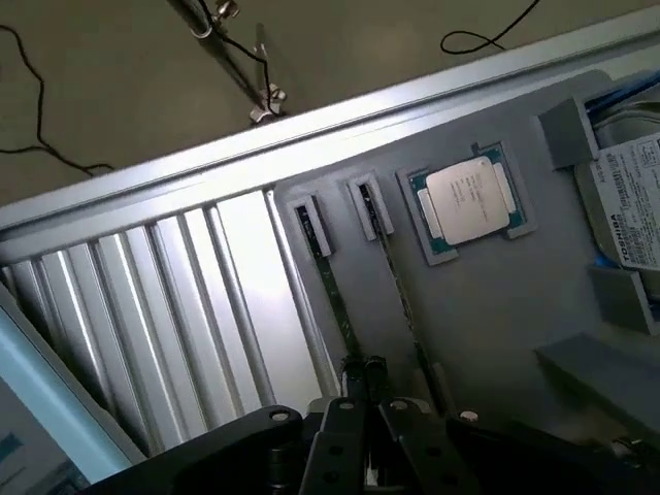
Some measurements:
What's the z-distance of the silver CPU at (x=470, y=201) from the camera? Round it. About 9 in
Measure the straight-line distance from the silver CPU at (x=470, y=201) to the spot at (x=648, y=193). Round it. About 3 in
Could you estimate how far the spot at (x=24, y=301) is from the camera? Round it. About 10 in
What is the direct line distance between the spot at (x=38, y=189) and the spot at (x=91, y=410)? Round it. About 46 in
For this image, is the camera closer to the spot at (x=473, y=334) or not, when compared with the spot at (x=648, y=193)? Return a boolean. False
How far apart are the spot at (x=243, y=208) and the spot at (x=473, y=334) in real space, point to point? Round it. About 6 in
